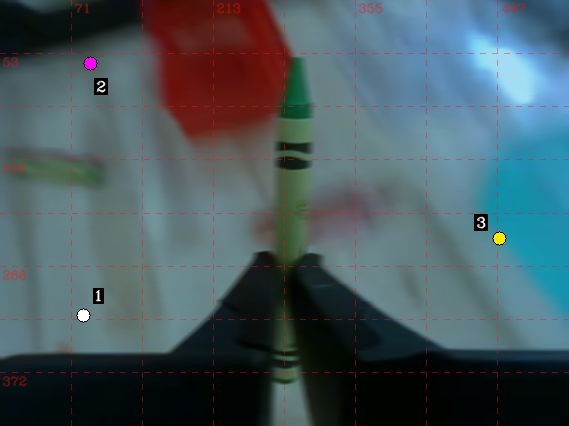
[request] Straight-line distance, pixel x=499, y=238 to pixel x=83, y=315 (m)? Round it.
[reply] They're about 0.31 meters apart.
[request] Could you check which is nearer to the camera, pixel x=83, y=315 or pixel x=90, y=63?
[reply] Going with pixel x=83, y=315.
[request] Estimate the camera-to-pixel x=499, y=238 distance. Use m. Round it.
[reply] Roughly 0.30 meters.
